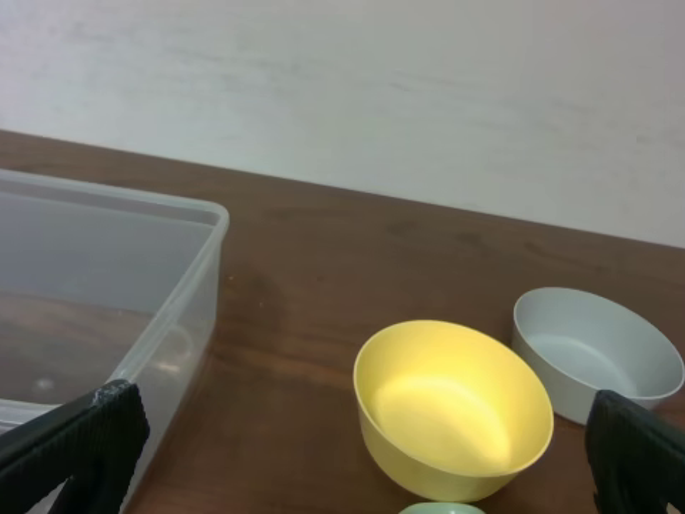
I need to move sideways to line up with the container at [63, 269], and the move is 8.7 inches left.
Measured sideways from the fingers, the position of the yellow bowl at [455, 409] is 2.6 inches right.
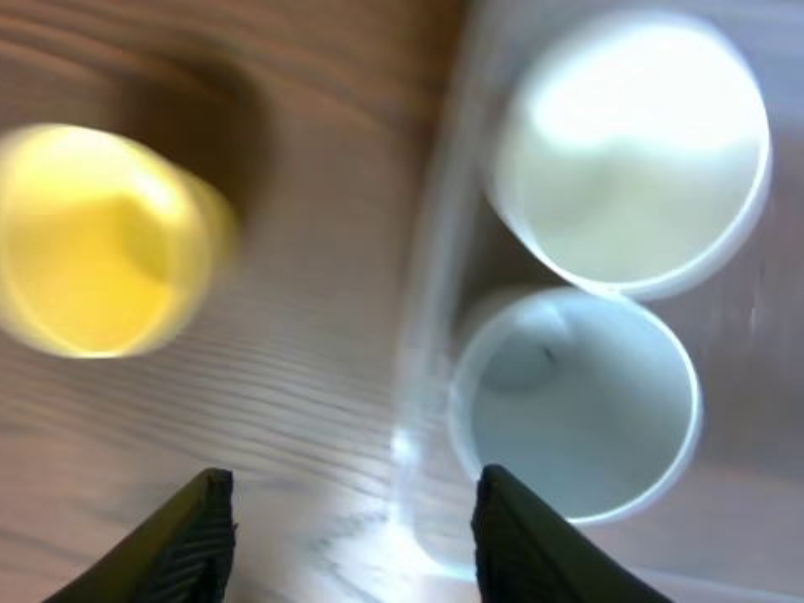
I need to move sideways to line up with the yellow cup at [96, 228], and the move is 4.2 inches left.
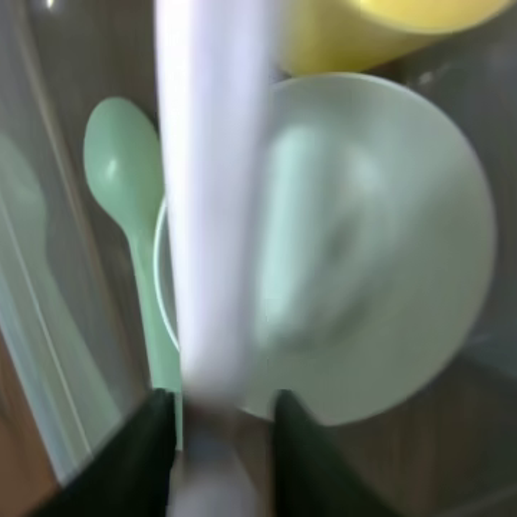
I need to move sideways to line up with the pale yellow bowl at [348, 35], and the move is 1.5 inches right.
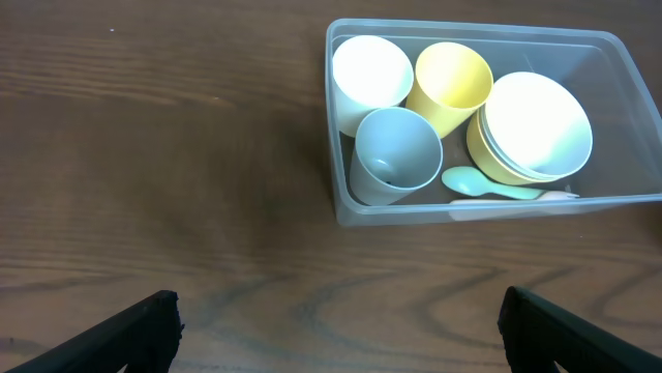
I need to move sideways to line up with the mint-green plastic spoon at [462, 179], and the move is 5.5 inches right.
